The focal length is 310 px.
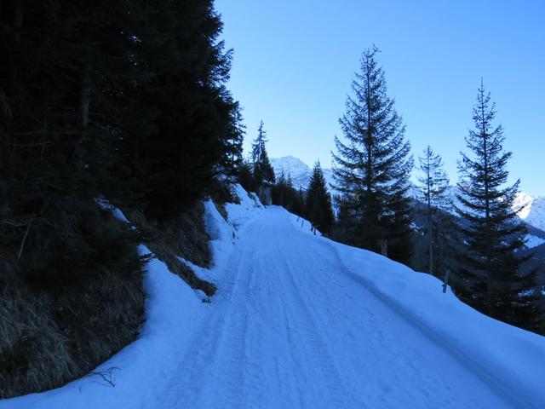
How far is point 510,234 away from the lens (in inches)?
724

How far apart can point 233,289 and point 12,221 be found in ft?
18.8

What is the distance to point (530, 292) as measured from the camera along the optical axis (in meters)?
20.1

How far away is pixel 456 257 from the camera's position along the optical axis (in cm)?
2094

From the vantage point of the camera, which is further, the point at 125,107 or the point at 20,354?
the point at 125,107

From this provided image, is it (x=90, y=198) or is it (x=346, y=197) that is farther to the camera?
(x=346, y=197)

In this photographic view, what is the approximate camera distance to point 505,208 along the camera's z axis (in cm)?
1864

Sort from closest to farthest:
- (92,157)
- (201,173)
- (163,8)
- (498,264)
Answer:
(92,157)
(163,8)
(201,173)
(498,264)

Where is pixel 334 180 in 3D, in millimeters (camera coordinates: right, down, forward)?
(4031, -1585, 20250)

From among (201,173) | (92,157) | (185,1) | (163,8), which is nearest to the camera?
(92,157)

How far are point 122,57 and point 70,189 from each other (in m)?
2.74

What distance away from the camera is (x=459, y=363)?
16.4 feet

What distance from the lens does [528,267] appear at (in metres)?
24.2

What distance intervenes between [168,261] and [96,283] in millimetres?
2769

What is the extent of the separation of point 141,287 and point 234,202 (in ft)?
87.1

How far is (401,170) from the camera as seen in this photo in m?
18.4

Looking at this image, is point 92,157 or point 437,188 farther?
point 437,188

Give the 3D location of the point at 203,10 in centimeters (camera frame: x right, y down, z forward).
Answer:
(-201, -561, 898)

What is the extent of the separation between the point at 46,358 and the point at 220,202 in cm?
2106

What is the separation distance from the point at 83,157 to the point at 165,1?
3724 mm

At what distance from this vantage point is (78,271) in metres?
4.21

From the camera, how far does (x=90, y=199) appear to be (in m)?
5.21

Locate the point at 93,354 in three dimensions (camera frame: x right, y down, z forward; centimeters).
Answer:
(-242, 201, 418)
